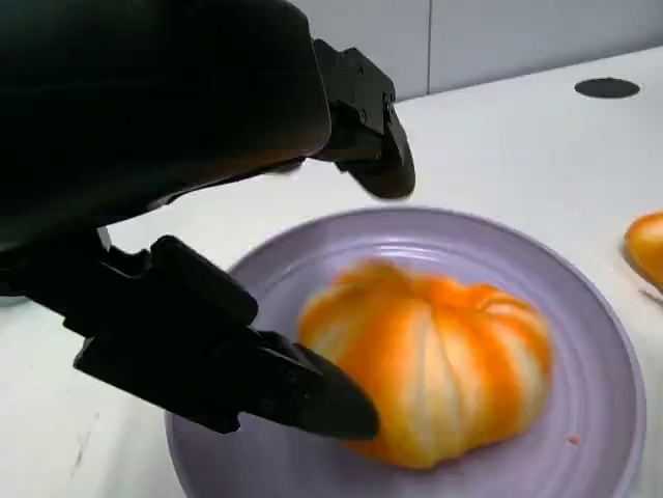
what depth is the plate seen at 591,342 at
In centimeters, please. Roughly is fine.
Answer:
16 cm
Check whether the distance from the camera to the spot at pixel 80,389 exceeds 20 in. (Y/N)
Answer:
N
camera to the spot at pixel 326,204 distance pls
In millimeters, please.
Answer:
301 mm
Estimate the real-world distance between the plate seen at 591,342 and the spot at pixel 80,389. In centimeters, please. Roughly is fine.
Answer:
25 cm
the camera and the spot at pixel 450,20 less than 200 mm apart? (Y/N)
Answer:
N
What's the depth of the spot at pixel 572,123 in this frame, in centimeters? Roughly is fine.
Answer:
32 cm
